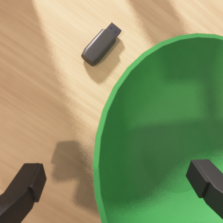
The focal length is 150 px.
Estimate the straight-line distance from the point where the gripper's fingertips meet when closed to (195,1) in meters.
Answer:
0.203

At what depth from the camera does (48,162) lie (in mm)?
117

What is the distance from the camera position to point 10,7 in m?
0.126

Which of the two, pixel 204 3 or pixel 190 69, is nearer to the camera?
pixel 190 69

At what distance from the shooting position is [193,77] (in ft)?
0.447

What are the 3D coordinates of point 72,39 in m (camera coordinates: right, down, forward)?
(-0.035, -0.065, 0.136)

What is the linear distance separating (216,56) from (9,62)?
16.4 cm

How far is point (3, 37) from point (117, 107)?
11.2cm

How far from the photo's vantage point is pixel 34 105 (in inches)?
4.72

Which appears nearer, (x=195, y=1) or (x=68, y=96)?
(x=68, y=96)

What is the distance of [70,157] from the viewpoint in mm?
122

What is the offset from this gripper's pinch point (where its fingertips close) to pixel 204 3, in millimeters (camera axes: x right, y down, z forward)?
(103, -162, 82)

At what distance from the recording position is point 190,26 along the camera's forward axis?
172mm

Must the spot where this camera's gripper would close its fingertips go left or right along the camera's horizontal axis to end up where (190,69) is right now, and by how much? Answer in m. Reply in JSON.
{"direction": "right", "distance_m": 0.062}

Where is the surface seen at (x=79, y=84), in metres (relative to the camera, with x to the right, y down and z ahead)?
(-0.028, -0.024, 0.132)

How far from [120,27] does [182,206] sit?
0.173 metres

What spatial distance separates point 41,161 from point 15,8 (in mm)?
131

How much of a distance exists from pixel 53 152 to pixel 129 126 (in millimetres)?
65

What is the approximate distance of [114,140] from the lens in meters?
0.108

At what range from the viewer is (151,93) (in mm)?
131

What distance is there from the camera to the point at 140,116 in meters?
0.134

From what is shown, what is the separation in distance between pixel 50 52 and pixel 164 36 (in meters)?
0.115

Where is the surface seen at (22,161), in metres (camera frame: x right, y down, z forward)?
(-0.068, 0.038, 0.112)
